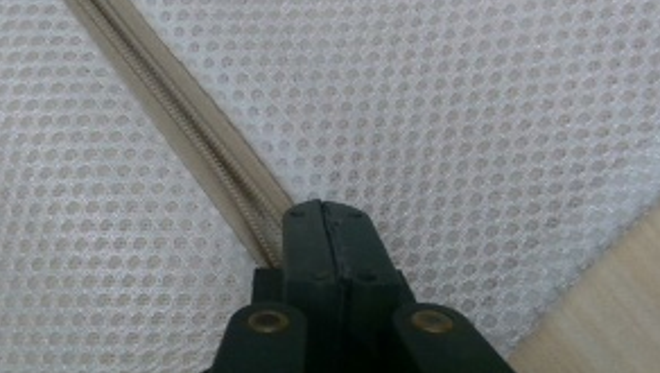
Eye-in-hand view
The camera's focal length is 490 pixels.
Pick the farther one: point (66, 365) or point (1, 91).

Point (1, 91).

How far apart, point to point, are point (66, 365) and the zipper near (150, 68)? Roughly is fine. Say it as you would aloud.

Seven centimetres.

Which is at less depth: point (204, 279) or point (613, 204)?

Point (204, 279).

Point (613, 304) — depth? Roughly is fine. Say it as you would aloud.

Eleven centimetres.

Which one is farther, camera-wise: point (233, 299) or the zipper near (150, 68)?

The zipper near (150, 68).

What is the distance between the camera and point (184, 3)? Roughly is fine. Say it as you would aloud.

Thirteen centimetres.

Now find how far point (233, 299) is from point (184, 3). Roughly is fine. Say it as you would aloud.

Eight centimetres.

